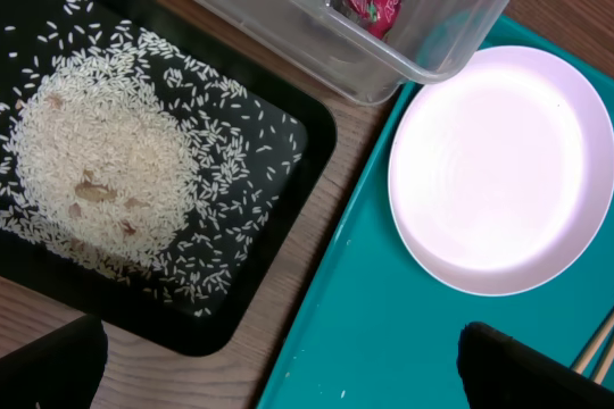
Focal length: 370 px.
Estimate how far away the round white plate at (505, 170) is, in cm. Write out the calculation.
Real size ≈ 18.7 cm
Edge pixels: (402, 239), (604, 106)
Apparent size = √((604 - 402)² + (239 - 106)²) = 242 px
Distance = focal length × real size / apparent size = 370 × 18.7 / 242 = 28.6 cm
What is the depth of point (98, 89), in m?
0.248
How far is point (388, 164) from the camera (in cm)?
28.0
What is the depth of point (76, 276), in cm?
25.9
